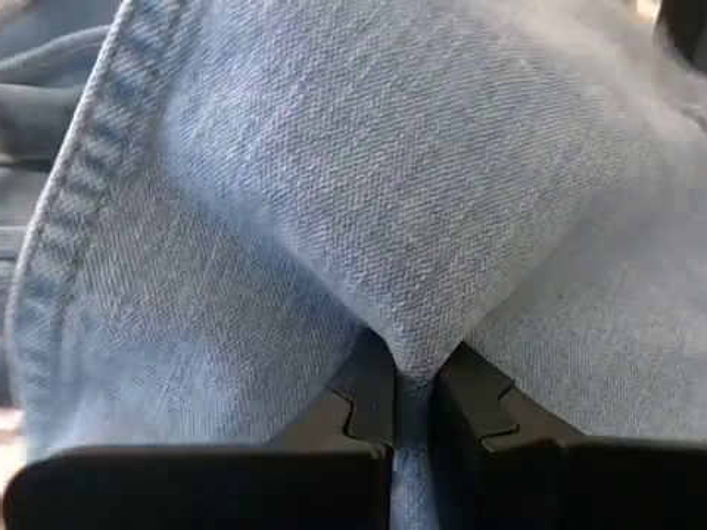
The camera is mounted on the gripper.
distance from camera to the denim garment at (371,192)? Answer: Approximately 9.1 centimetres.
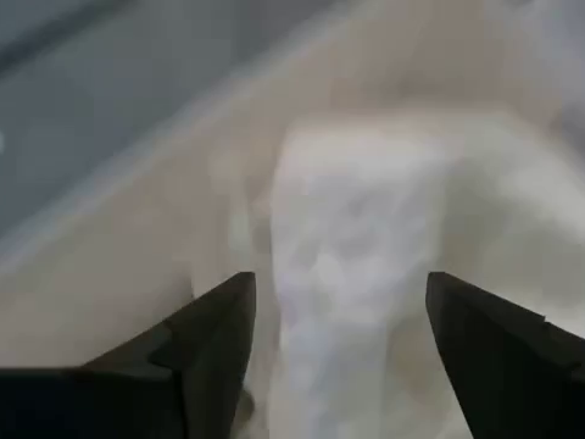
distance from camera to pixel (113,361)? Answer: Approximately 6.1 centimetres.
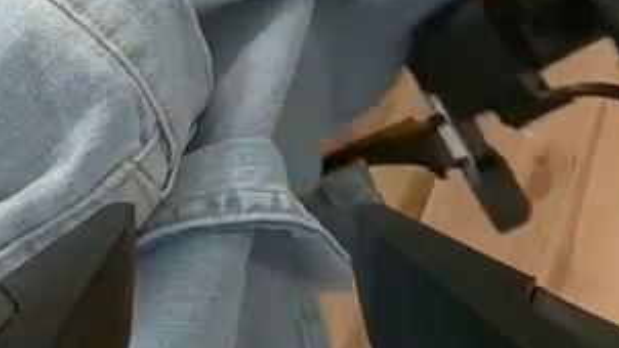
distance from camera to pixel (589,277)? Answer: Approximately 47.9 centimetres.
